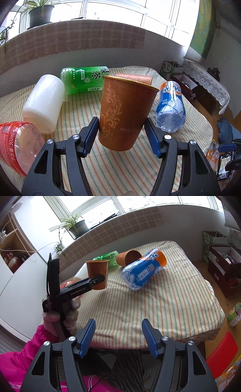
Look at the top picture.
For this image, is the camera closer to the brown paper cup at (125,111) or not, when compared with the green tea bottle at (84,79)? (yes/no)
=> yes
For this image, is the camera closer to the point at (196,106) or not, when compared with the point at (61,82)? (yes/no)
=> no
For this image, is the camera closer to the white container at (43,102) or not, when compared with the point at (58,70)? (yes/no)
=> yes
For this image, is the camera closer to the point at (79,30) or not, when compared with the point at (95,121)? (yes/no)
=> no
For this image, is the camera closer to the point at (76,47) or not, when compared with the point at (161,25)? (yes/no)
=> yes
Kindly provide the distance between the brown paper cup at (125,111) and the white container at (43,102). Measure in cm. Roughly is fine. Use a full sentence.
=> From the brown paper cup at (125,111) to the white container at (43,102) it is 12 centimeters.
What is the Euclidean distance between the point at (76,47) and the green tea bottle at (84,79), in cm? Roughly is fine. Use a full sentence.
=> Going straight from the point at (76,47) to the green tea bottle at (84,79) covers 22 centimeters.
